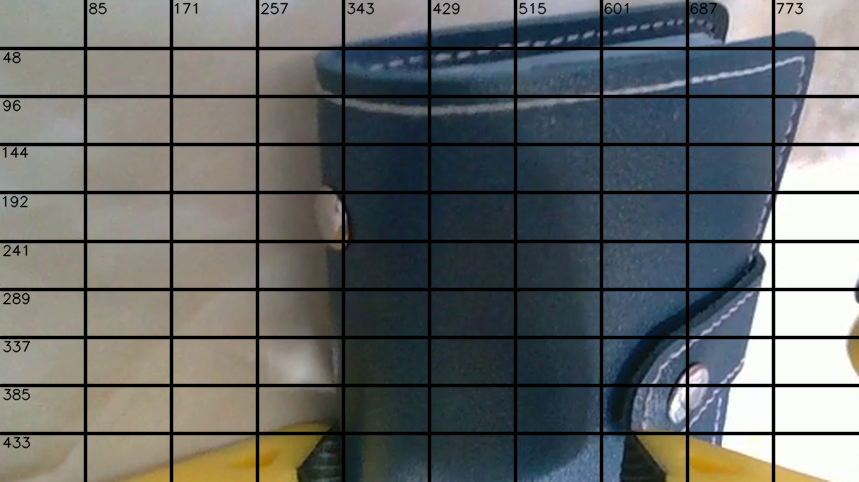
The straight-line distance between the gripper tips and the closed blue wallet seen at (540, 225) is 1.5 inches.
